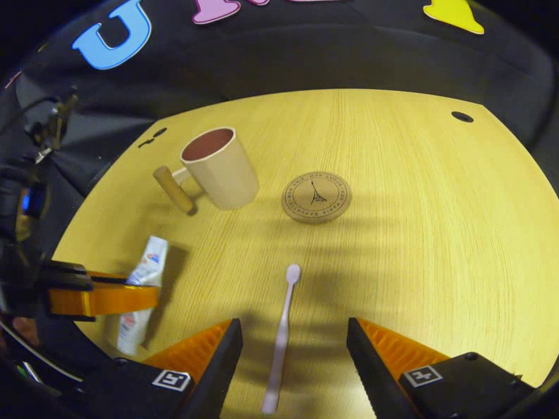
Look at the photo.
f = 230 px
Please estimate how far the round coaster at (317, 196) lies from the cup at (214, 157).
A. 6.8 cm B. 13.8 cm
B.
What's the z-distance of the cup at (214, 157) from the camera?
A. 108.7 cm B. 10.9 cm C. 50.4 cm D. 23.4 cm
D.
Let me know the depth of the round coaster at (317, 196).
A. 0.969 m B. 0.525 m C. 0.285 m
C.
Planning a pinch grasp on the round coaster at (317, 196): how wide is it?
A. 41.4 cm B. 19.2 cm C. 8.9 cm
C.
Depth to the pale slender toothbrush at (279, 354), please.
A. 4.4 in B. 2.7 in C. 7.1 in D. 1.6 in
C.
